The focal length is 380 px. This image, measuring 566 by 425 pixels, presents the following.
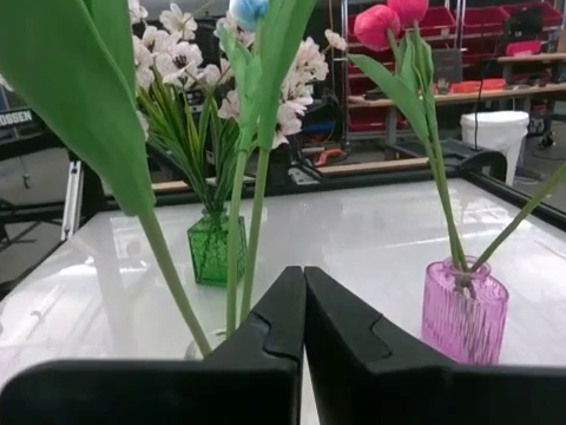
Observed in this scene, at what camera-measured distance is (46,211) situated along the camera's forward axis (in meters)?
0.714

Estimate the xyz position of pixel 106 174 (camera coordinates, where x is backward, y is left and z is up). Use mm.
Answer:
(-83, 39, 9)

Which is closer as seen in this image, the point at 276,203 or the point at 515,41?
the point at 276,203

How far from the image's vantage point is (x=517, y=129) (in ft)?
8.785

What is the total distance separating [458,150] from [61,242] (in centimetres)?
78.2

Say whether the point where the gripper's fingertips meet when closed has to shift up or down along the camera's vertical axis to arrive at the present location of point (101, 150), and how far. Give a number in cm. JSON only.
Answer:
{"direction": "up", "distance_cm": 3.2}

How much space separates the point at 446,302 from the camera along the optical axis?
30.1cm

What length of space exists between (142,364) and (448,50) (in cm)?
397.2

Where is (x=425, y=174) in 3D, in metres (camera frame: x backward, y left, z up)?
(-0.755, -0.278, 0.075)

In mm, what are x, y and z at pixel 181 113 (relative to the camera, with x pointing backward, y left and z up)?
(-329, 89, 86)

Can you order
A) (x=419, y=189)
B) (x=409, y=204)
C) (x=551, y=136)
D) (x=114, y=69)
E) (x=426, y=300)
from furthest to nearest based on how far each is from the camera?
(x=551, y=136) → (x=419, y=189) → (x=409, y=204) → (x=426, y=300) → (x=114, y=69)

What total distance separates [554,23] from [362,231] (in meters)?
4.974

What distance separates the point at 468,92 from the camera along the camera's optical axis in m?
3.067

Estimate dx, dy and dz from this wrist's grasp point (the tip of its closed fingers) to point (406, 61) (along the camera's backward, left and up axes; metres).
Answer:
(-0.213, -0.096, 0.145)

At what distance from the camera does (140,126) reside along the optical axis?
85 millimetres

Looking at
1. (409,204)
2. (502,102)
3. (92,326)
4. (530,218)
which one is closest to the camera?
(92,326)

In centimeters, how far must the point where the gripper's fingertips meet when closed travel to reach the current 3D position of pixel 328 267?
36.4

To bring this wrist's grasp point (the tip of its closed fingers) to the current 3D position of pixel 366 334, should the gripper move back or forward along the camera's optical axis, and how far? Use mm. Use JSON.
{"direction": "back", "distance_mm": 42}

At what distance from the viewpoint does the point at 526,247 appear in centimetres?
48.1

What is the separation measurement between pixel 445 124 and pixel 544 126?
1.281 meters

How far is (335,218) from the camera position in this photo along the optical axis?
608 millimetres

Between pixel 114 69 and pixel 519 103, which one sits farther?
pixel 519 103

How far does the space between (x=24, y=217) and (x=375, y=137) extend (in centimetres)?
320.8

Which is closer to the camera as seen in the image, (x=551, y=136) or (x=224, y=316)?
(x=224, y=316)

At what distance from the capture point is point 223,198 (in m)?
0.418

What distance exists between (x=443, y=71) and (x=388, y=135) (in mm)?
773

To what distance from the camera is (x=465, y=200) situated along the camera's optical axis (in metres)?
0.643
